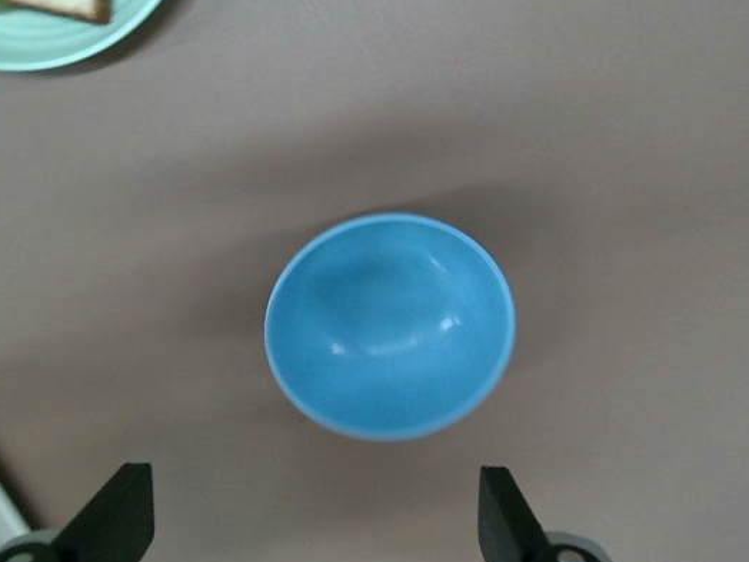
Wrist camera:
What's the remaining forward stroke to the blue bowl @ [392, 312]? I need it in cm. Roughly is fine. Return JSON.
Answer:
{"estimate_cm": 18}
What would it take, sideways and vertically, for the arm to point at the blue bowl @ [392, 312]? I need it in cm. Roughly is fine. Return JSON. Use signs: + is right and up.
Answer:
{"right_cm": 3, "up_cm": 2}
